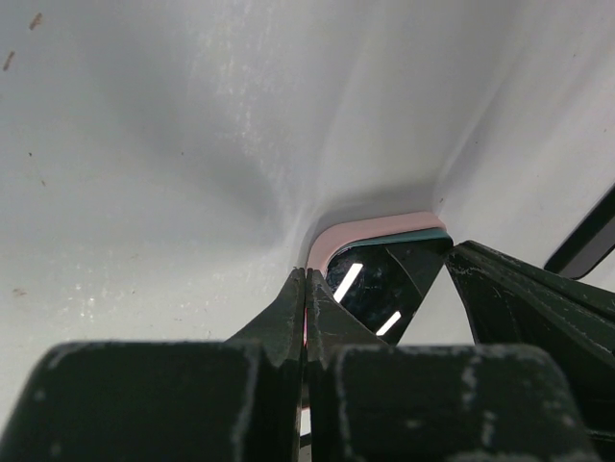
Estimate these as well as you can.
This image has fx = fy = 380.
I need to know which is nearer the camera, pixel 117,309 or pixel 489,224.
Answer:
pixel 117,309
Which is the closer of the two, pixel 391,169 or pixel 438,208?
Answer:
pixel 391,169
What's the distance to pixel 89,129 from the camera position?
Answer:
99 mm
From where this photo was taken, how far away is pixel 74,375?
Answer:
31 mm
